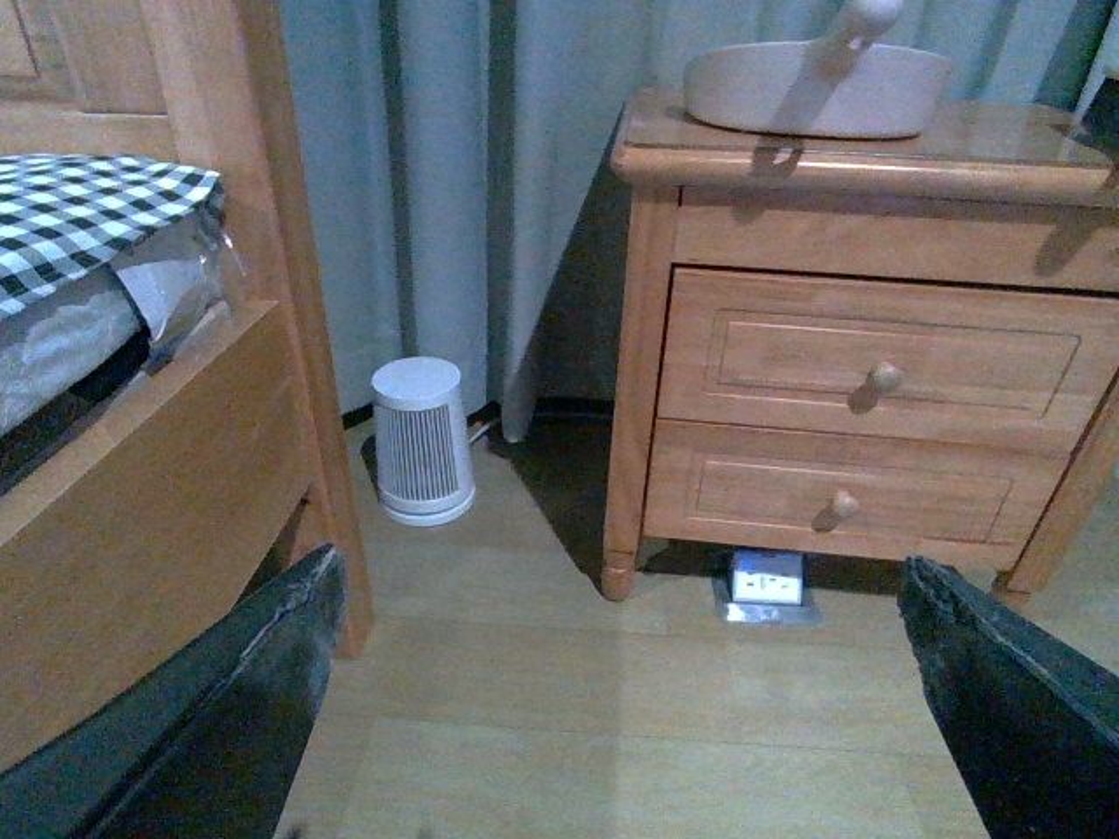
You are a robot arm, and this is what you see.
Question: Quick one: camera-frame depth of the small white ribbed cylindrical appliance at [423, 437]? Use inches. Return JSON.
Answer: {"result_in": 34.7}

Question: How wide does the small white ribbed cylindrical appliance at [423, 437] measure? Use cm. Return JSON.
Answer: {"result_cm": 12.0}

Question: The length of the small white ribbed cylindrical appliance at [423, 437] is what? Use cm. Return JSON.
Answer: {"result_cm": 22.6}

